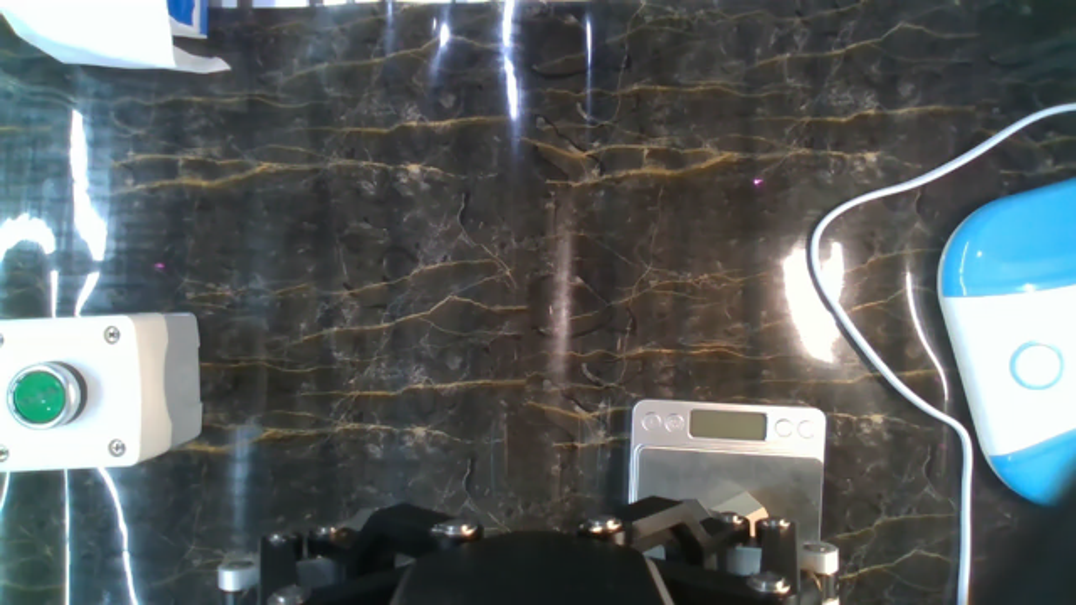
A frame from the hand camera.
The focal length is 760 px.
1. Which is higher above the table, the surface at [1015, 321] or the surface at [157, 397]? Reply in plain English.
Of the surface at [1015, 321] and the surface at [157, 397], the surface at [157, 397] is higher.
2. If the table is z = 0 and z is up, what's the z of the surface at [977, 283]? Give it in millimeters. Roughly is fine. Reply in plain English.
Measured up from the table, the surface at [977, 283] is at 19 millimeters.
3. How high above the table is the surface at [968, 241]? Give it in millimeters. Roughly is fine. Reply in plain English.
Measured up from the table, the surface at [968, 241] is at 15 millimeters.
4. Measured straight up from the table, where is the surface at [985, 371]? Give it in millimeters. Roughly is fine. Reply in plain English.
Measured up from the table, the surface at [985, 371] is at 16 millimeters.
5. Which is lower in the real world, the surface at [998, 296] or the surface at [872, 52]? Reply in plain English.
The one that's lower is the surface at [872, 52].
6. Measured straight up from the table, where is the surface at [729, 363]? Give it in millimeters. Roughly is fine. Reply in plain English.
The surface at [729, 363] is 0 millimeters above the table.
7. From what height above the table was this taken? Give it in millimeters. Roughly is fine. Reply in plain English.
The lens's height over the table is 421 millimeters.
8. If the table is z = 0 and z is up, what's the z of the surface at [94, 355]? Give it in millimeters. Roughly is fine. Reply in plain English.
Measured up from the table, the surface at [94, 355] is at 72 millimeters.
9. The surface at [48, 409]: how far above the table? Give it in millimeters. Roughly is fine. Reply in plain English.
The surface at [48, 409] is 82 millimeters above the table.
